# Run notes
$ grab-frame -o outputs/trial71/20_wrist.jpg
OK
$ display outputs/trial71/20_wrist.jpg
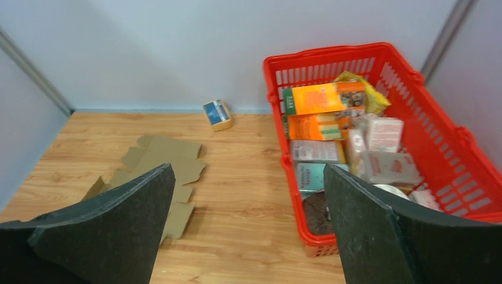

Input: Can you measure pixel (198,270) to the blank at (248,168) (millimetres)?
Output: 282 mm.
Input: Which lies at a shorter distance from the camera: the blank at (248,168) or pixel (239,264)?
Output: Pixel (239,264).
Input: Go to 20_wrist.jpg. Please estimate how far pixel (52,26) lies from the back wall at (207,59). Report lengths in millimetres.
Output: 440 mm.
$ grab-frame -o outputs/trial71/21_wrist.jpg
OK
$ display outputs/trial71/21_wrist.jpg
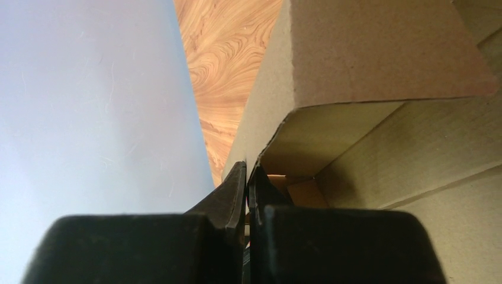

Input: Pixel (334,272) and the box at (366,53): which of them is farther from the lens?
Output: The box at (366,53).
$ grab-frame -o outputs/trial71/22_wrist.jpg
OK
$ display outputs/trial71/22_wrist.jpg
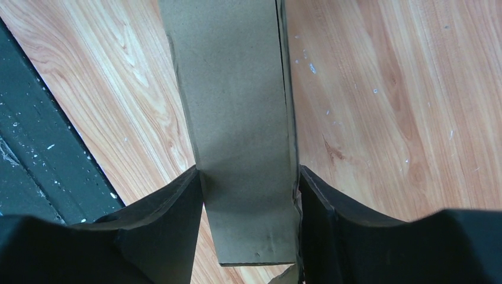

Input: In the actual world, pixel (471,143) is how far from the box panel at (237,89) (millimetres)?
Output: 215 mm.
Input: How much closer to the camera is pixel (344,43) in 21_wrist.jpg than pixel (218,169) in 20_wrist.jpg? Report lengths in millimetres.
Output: 637 mm.
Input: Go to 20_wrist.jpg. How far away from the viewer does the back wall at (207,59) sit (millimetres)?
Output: 736 mm.
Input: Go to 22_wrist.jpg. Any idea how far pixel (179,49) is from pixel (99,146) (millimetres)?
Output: 168 mm.
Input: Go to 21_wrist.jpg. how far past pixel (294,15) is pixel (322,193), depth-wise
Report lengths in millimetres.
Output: 155 mm.
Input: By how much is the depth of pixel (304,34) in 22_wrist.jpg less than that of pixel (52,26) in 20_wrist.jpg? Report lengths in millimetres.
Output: 511 mm.
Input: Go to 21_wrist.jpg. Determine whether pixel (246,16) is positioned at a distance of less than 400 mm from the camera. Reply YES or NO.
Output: YES.
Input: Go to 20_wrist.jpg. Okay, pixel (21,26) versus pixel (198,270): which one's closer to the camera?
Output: Pixel (198,270).
